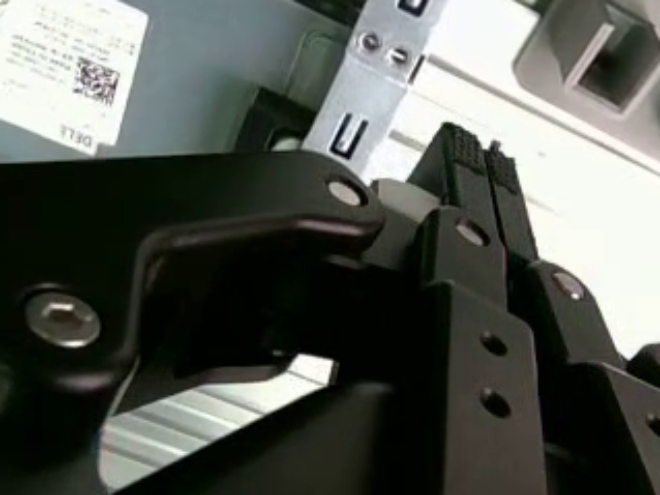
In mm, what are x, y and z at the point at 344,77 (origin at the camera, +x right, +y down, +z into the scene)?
(4, -37, 188)

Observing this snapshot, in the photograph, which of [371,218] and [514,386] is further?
[371,218]

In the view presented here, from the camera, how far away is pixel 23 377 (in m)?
0.071

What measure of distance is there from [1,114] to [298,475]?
0.174 m

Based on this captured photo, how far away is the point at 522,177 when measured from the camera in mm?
388

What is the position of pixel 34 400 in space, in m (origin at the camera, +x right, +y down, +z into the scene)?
(-0.026, 0.013, 0.073)

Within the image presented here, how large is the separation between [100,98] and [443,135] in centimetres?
9.3

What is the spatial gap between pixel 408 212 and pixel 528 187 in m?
0.264

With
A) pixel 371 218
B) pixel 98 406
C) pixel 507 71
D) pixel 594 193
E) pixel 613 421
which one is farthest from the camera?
pixel 594 193

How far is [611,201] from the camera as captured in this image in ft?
1.276

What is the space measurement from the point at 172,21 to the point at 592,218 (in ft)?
0.842

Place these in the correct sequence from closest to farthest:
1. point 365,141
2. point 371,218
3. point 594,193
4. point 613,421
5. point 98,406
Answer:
1. point 98,406
2. point 613,421
3. point 371,218
4. point 365,141
5. point 594,193

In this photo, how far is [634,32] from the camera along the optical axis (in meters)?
0.327

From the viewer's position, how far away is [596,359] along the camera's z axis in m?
0.117

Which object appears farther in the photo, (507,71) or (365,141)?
(507,71)

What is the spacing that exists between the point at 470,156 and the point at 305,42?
2.23 inches

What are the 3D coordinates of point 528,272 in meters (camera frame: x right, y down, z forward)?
(0.033, 0.004, 0.134)

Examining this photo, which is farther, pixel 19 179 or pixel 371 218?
pixel 371 218

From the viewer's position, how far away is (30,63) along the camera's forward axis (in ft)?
0.697

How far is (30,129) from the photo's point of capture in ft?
0.728

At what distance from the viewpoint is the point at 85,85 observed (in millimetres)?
214

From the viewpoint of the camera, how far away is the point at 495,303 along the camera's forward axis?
114 millimetres

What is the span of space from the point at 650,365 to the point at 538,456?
50 mm
